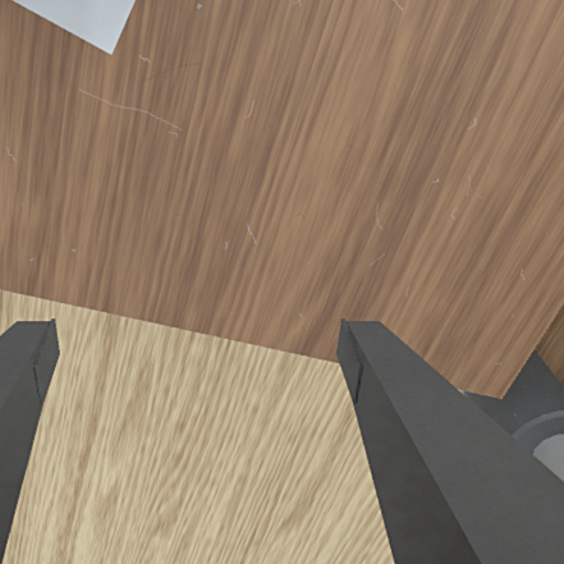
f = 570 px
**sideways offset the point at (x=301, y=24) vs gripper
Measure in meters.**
Right 0.062 m

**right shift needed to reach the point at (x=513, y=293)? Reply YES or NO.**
YES

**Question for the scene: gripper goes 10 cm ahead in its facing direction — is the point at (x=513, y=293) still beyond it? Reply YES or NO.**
YES

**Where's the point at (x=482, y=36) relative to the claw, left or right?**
Right

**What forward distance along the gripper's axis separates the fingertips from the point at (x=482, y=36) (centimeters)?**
About 27.2 cm

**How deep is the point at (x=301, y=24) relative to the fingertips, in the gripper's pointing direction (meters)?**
About 0.277 m

